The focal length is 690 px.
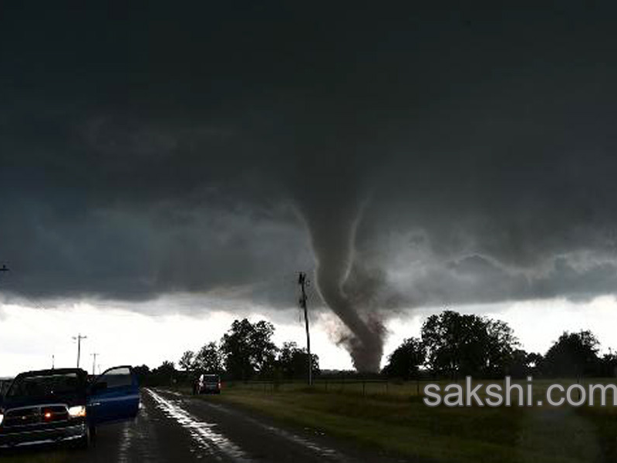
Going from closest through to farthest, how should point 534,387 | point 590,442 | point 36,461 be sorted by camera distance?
1. point 36,461
2. point 590,442
3. point 534,387

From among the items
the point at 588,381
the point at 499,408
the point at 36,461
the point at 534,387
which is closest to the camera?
the point at 36,461

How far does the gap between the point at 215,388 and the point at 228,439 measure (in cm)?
4803

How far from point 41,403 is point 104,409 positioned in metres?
4.13

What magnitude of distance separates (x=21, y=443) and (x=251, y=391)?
185 feet

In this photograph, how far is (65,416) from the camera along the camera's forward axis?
16203 millimetres

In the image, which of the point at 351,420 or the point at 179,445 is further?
the point at 351,420

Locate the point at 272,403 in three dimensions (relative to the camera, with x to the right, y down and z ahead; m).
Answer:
(-2.14, 10.23, 41.23)

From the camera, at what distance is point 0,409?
625 inches

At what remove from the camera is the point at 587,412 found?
72.1 ft

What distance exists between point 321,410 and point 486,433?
50.2 ft

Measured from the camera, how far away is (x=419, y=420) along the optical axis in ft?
83.1

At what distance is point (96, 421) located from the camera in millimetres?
19689

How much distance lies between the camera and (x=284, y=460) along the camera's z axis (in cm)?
1369

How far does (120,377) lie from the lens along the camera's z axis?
22001 millimetres

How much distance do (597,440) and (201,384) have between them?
51.1 meters

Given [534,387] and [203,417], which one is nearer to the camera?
[203,417]

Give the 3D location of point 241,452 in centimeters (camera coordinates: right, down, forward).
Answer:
(-145, 480, 1502)

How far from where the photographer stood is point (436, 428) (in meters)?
22.8

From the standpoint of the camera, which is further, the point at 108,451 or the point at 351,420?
the point at 351,420

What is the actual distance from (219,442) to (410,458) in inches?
208

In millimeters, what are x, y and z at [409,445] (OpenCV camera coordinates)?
(2485, 5247, 16938)

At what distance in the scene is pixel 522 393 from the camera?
3943 centimetres
